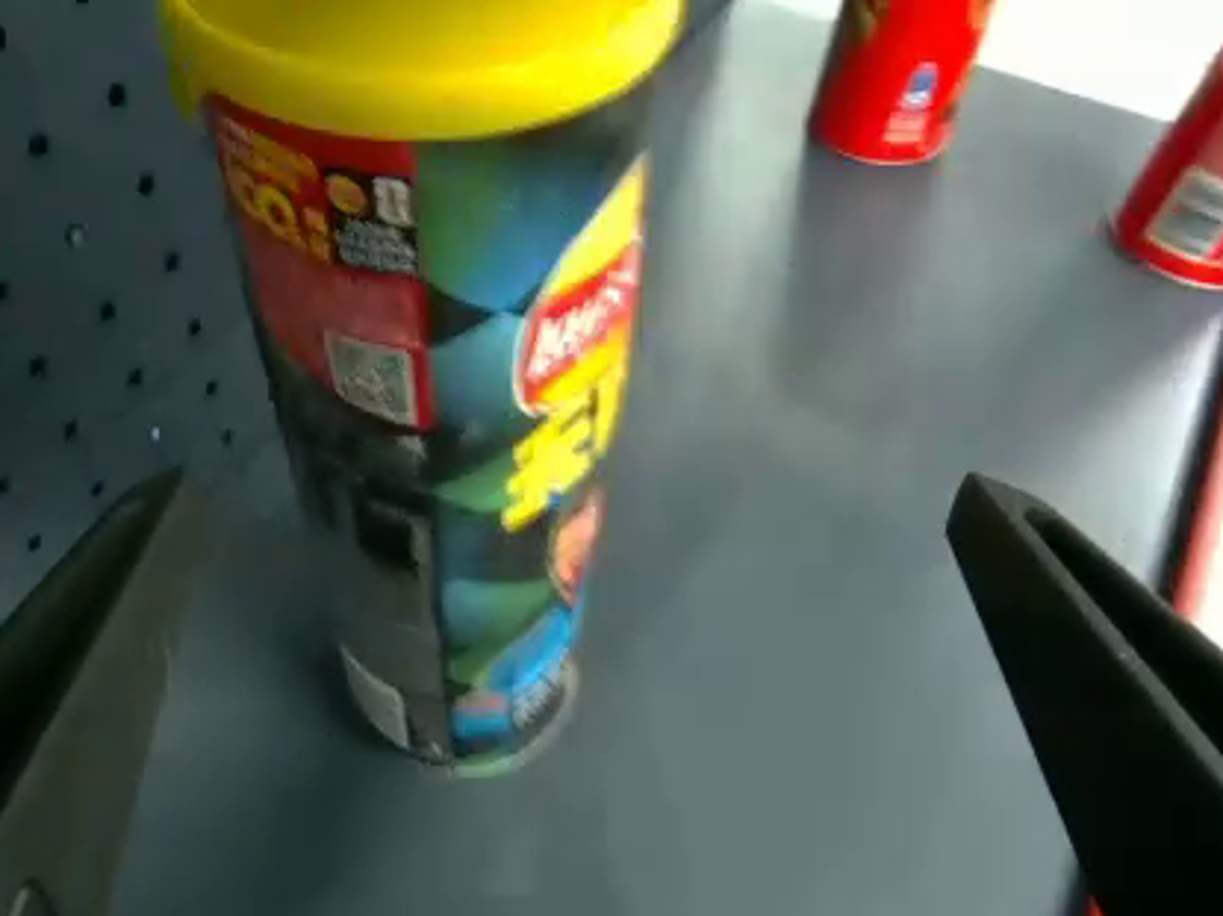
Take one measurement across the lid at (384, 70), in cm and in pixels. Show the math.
Real span ≈ 6.2 cm
Edges: (178, 70), (646, 70)
Span in pixels = 646 - 178 = 468 px
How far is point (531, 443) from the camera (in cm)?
17.1
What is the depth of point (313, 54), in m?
0.12
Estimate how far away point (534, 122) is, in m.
0.12
